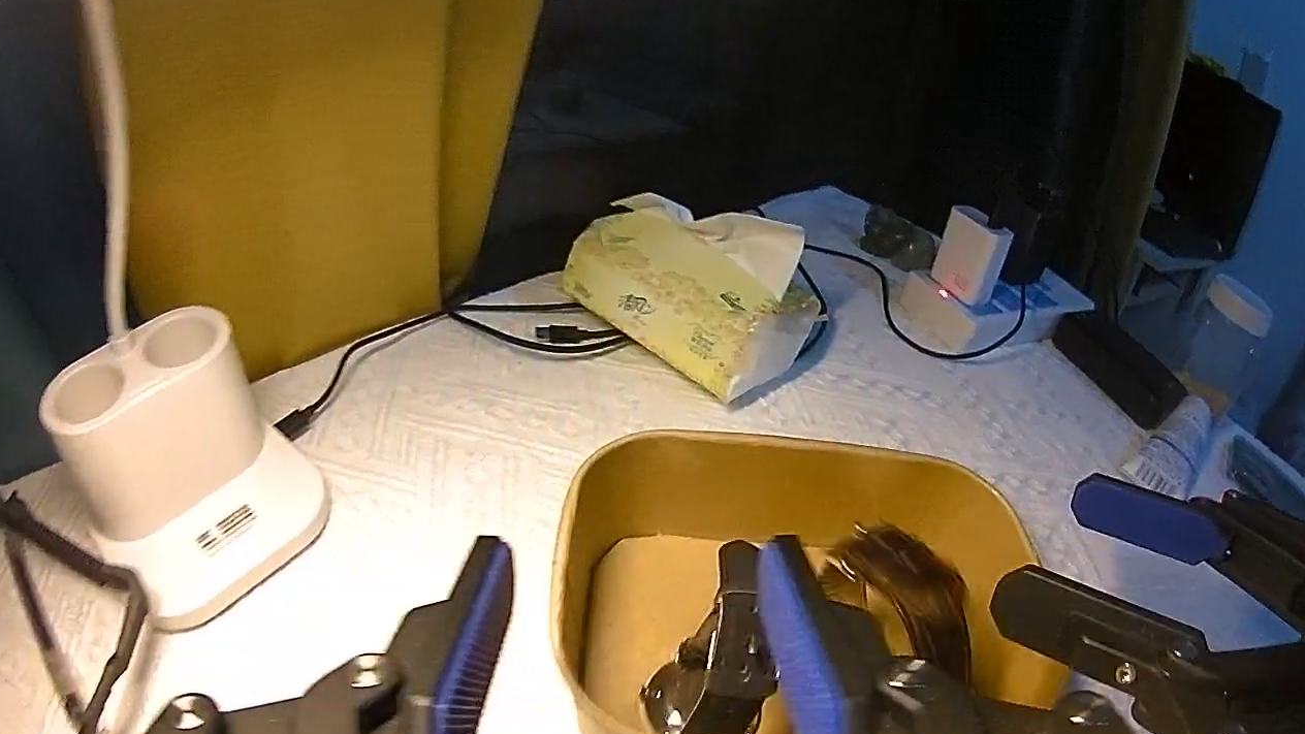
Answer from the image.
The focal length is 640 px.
[request] I'm curious how long the tissue pack is. Report lengths in mm. No need to be exact.
[reply] 126
[request] What's the minimum gripper opening that fits around the tissue pack? Report lengths in mm. No need to be exact.
[reply] 87
[request] Please determine how far apart the black-strapped watch @ (x=718, y=679) and the tan tray @ (x=862, y=459) are. Report lengths in mm. No need to be exact.
[reply] 117
[request] Compare the brown leather watch @ (x=914, y=586) with the tissue pack: which one is closer to the camera?
[reply] brown leather watch
